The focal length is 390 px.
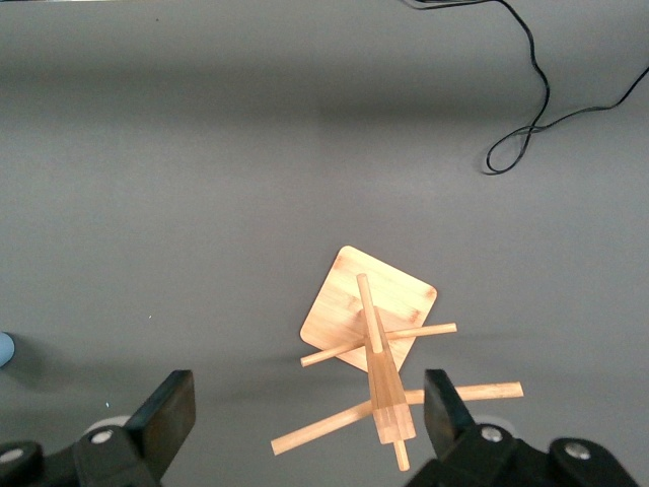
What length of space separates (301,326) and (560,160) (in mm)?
469

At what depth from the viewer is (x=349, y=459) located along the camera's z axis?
616 mm

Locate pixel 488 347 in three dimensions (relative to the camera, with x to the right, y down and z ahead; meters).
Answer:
(0.247, 0.158, 0.602)

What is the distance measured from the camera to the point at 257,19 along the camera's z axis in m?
0.607

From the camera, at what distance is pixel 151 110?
617 millimetres

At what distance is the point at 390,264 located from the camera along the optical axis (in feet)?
1.984

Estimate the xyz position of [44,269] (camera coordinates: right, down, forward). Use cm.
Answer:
(-46.0, 4.0, 63.0)

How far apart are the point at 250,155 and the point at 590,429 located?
67.4 cm

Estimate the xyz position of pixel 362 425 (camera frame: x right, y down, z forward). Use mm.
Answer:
(55, 284, 614)

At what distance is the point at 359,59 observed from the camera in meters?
0.601

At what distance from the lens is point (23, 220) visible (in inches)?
24.79

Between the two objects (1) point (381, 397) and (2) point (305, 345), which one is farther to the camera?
(2) point (305, 345)

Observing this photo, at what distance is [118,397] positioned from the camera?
2.064 ft

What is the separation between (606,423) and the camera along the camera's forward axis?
1.957 ft

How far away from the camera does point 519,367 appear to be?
60.0 cm

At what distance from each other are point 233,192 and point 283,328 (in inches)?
8.91

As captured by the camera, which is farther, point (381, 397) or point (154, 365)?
point (154, 365)

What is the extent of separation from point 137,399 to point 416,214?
0.533 meters

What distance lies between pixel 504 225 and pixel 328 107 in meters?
0.326

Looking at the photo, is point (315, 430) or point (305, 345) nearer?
point (315, 430)

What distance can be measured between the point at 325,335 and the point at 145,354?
0.291 m
